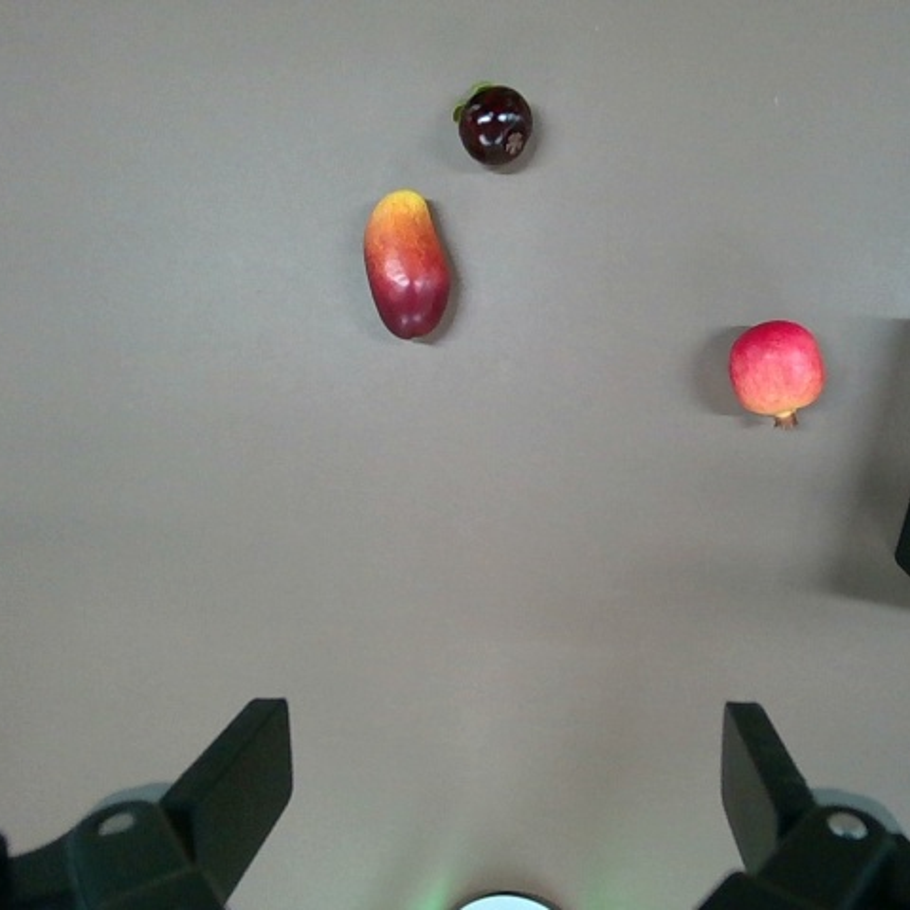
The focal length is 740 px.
need width of the dark fruit at (493, 118)
Use centimeters. Round it. Leave out the unit.
6
So how far away from us is the dark fruit at (493, 118) in this picture (centimeters)? Round it. Leave out the unit.
58
